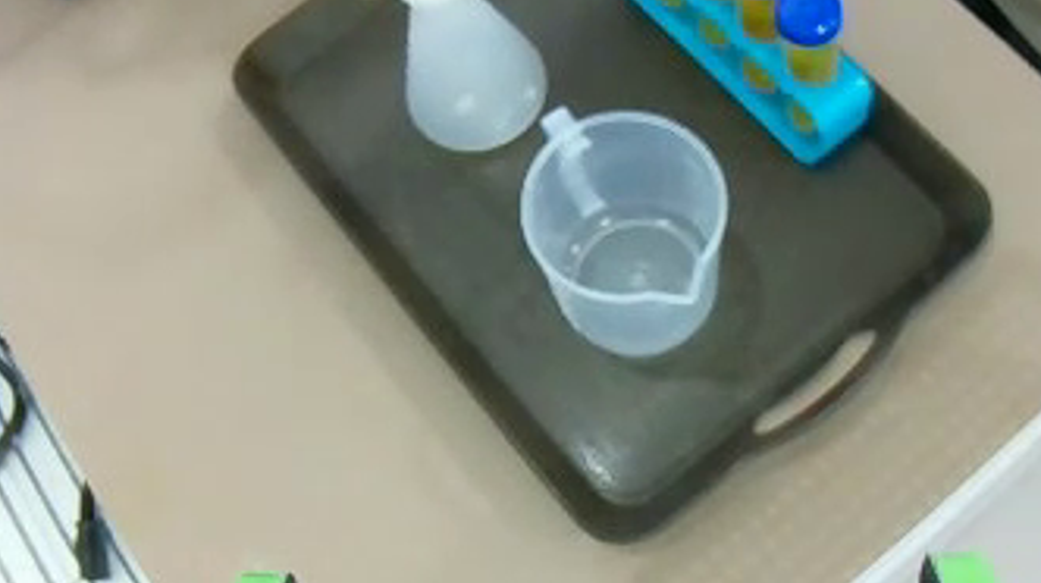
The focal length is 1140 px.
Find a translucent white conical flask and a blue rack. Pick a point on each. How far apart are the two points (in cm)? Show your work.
Translucent white conical flask: at (471, 64), depth ≈ 60.9 cm
Blue rack: at (804, 117), depth ≈ 61.2 cm
Difference in the image plane ≈ 18.3 cm
Depth difference = 61.2 - 60.9 = 0.3 cm
Total distance = √(difference in the image plane² + depth difference²) = √(18.3² + 0.3²) = 18.3 cm
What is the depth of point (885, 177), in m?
0.640
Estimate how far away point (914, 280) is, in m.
0.612
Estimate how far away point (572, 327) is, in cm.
62.6
